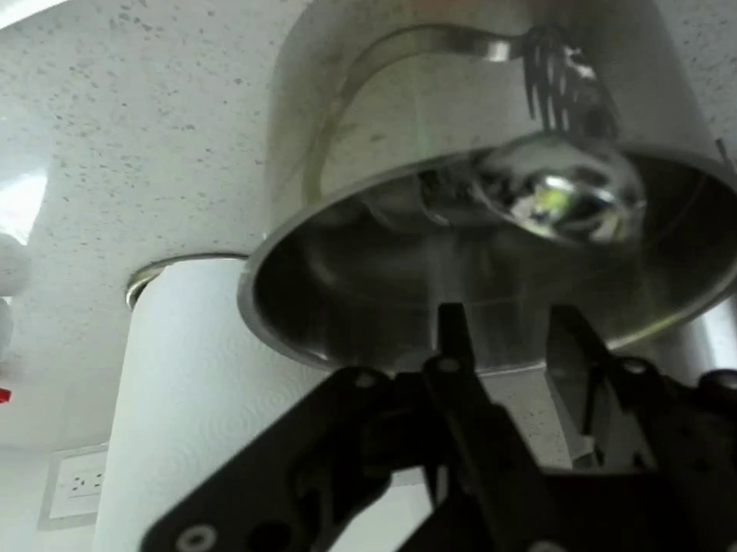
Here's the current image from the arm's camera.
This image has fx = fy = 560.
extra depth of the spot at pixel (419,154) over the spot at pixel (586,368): 27 mm.
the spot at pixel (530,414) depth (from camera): 580 mm.
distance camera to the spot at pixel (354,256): 265 mm.
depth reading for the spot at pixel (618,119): 156 mm.
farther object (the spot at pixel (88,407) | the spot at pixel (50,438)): The spot at pixel (50,438).
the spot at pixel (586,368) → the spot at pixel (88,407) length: 691 mm.
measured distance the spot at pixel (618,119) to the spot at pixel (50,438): 898 mm.
